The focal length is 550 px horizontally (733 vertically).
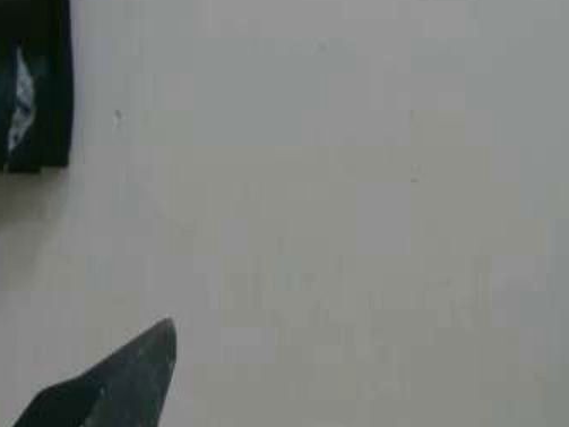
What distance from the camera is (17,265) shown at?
46.0 cm

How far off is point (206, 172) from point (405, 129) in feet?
0.552

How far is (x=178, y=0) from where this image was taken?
0.441 meters

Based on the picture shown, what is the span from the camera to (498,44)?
46.4 cm

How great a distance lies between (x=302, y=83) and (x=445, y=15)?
5.03 inches

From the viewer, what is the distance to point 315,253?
47.4cm

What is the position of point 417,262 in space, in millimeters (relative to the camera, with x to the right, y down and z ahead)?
(121, 33, 483)

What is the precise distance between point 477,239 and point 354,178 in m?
0.124

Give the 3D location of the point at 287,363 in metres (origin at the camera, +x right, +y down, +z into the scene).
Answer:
(0.004, 0.099, 0.486)

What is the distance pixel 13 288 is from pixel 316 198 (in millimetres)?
246

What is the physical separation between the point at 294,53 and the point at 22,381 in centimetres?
29.9

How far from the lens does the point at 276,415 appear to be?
491 mm

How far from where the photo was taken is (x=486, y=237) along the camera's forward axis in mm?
485

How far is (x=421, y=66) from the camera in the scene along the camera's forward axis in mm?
461

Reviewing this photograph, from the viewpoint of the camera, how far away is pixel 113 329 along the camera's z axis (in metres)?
0.472

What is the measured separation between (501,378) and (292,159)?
0.844 feet

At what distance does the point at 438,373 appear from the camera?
0.499 metres

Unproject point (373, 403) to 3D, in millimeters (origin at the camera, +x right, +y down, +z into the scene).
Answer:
(83, 132, 497)
